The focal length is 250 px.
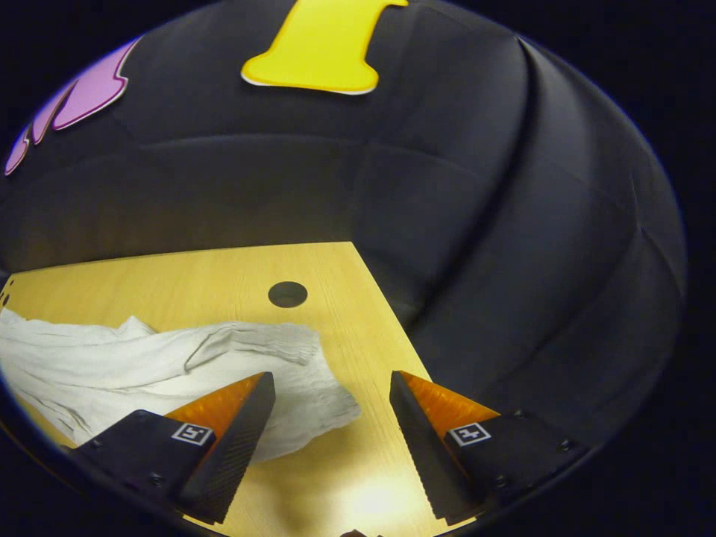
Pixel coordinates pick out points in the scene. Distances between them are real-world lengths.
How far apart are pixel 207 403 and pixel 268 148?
31.4 centimetres

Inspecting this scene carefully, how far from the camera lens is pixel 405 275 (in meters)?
0.486

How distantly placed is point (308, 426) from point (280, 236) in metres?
0.328

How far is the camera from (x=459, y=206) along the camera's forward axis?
1.186 feet

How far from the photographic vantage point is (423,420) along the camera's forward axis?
0.276 ft

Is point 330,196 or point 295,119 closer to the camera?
point 295,119

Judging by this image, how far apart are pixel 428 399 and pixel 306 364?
149 mm

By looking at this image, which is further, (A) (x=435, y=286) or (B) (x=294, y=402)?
(A) (x=435, y=286)

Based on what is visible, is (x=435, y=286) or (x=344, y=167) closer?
(x=344, y=167)

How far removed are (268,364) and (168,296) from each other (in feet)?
0.613

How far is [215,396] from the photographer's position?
9.2 cm

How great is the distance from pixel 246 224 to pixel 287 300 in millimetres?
162

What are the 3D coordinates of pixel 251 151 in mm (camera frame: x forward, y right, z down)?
(254, -133, -176)

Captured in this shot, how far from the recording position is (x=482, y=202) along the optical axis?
35.6cm

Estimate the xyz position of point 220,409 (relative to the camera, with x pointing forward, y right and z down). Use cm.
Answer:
(8.2, -6.4, 7.7)

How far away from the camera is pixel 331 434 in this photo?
0.537 feet

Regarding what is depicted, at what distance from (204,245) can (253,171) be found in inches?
6.65

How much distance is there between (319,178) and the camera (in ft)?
1.055

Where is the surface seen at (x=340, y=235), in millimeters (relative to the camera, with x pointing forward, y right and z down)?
(416, -30, -66)

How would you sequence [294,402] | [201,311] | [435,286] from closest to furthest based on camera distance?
1. [294,402]
2. [201,311]
3. [435,286]

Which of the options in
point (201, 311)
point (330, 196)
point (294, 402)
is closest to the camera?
point (294, 402)

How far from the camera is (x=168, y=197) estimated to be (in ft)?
0.817

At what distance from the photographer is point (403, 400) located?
0.108 m
